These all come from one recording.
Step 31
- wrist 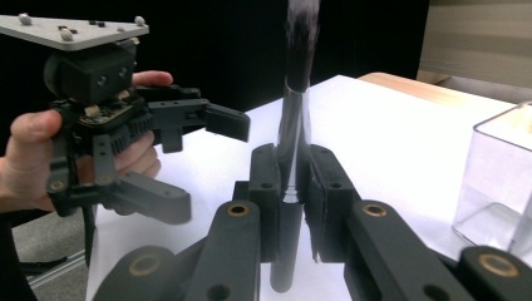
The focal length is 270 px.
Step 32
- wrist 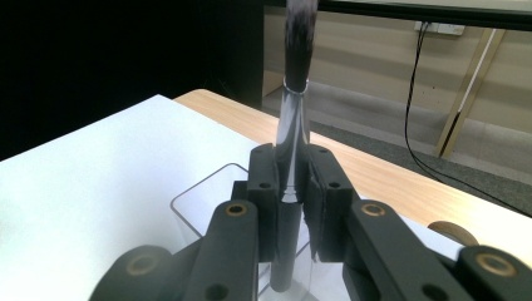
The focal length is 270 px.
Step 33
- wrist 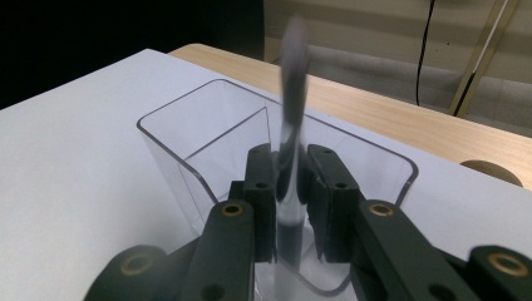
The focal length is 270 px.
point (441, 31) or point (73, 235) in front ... Point (73, 235).
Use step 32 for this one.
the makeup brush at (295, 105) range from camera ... 3.2 inches.
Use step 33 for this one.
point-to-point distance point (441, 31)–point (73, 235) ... 53.0 inches.
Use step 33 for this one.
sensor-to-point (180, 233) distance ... 8.2 inches.
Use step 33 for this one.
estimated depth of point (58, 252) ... 8.1 inches.
